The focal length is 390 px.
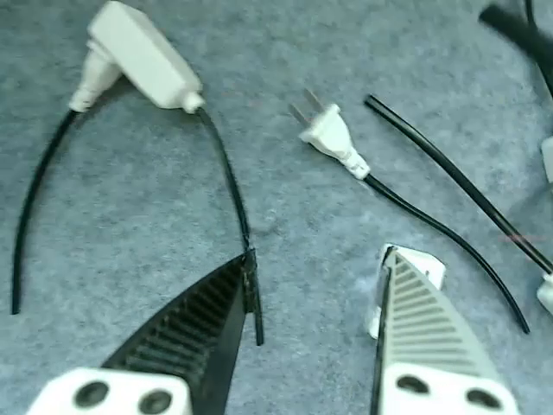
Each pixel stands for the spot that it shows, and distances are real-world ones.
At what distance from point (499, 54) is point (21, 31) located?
0.817 feet

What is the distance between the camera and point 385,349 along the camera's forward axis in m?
0.087

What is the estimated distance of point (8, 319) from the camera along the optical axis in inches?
8.99

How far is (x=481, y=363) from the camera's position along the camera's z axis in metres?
0.081

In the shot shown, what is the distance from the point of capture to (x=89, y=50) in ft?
0.673

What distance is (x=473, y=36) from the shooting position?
20.1cm

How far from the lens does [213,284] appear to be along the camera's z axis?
0.374ft

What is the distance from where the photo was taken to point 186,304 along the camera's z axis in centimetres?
10.3

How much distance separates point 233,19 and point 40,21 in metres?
0.100

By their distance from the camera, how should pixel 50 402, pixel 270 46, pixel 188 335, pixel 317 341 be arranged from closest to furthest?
pixel 50 402
pixel 188 335
pixel 270 46
pixel 317 341

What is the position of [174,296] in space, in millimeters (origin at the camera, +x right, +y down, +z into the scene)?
(-59, 51, 225)

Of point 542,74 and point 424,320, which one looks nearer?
point 424,320

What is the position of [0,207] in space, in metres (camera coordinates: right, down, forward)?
(-0.155, 0.000, 0.220)

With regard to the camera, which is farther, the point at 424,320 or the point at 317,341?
the point at 317,341

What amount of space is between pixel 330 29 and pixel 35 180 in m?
0.178

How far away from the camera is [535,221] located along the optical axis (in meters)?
0.216

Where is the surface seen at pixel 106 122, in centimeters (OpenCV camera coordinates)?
(-9.2, -4.6, 21.2)

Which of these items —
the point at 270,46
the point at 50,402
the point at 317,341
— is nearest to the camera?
the point at 50,402

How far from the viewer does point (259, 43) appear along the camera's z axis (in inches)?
7.99

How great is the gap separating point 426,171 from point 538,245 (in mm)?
76

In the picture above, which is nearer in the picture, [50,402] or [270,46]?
[50,402]

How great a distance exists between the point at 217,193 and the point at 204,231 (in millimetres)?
23

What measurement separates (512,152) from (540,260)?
0.060 meters
